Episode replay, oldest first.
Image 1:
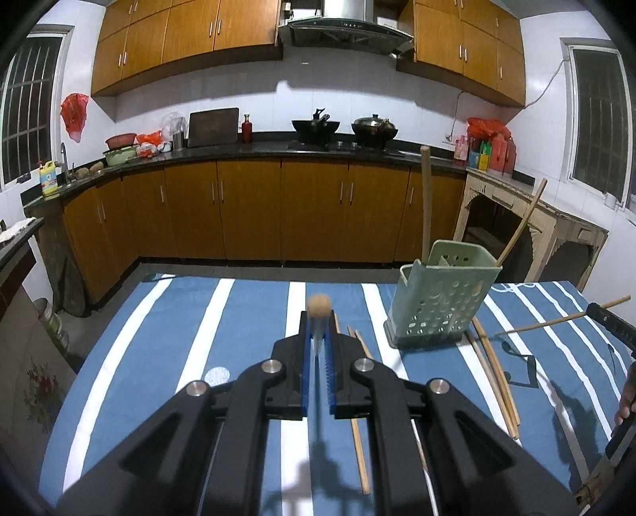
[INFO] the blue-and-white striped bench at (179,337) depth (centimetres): 30
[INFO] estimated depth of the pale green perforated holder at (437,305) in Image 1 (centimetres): 28
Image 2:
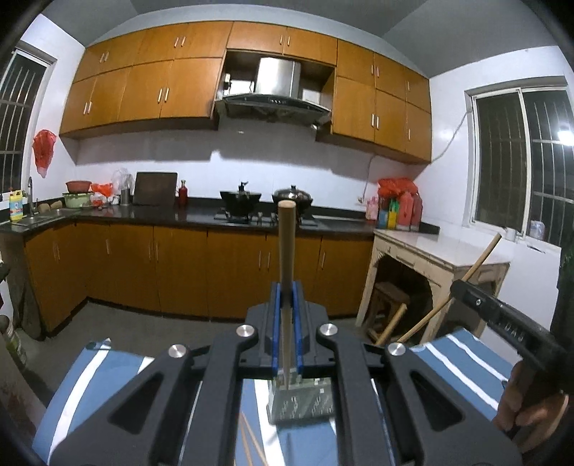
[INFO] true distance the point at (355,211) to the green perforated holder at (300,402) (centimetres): 199
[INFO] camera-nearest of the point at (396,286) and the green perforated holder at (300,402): green perforated holder at (300,402)
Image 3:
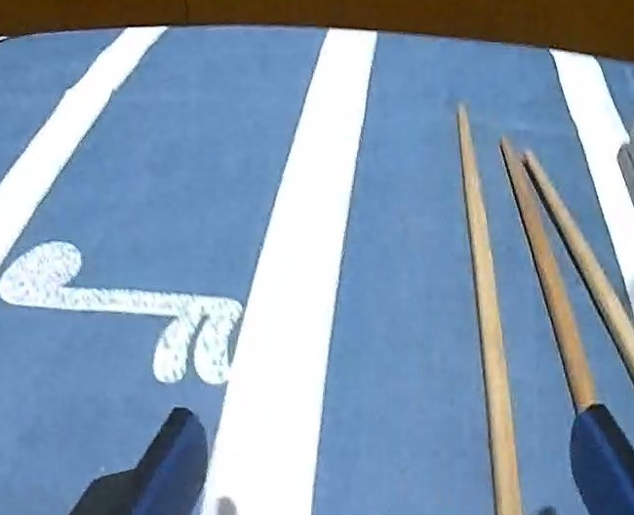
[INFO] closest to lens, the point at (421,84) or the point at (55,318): point at (55,318)
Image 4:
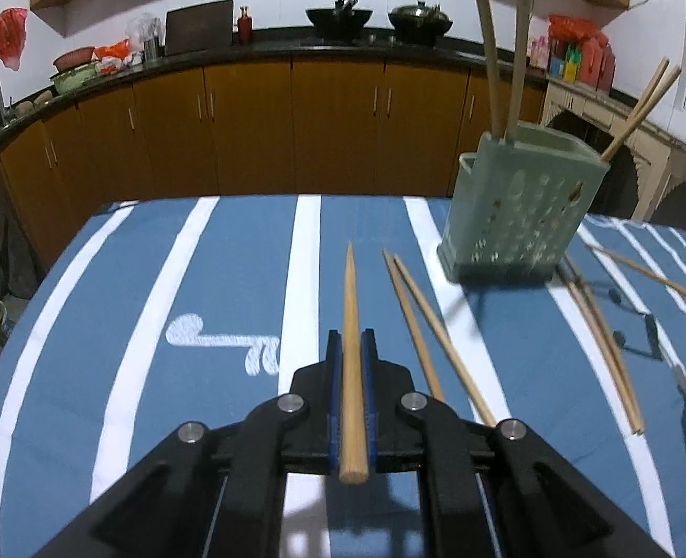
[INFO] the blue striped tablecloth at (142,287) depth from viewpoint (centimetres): 27
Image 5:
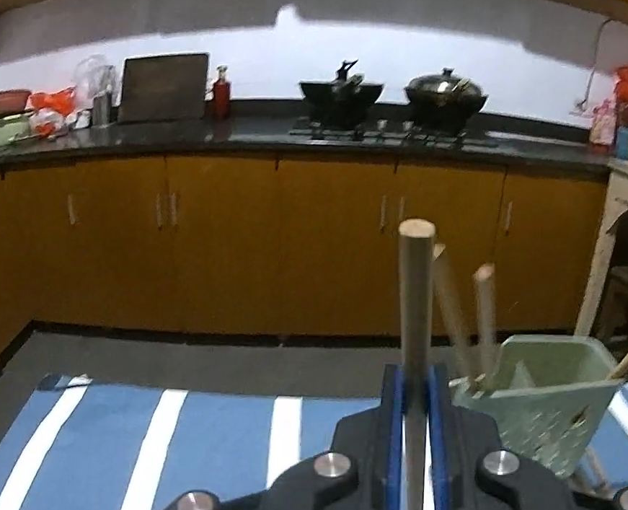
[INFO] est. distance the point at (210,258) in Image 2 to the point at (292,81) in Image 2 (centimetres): 147
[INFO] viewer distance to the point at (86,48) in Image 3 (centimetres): 34
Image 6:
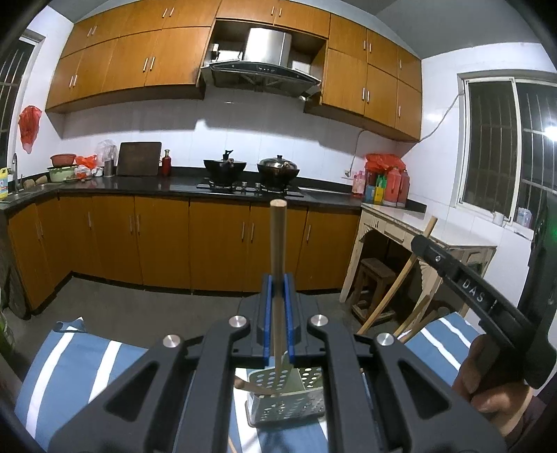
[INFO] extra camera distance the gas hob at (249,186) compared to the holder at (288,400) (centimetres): 129
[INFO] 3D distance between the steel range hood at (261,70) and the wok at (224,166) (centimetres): 72
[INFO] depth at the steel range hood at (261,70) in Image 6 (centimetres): 115
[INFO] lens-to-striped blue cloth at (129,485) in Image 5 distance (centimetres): 35
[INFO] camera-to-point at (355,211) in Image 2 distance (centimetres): 209
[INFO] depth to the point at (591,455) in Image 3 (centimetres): 10
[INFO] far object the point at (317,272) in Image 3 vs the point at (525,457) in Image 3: point at (317,272) in Image 3
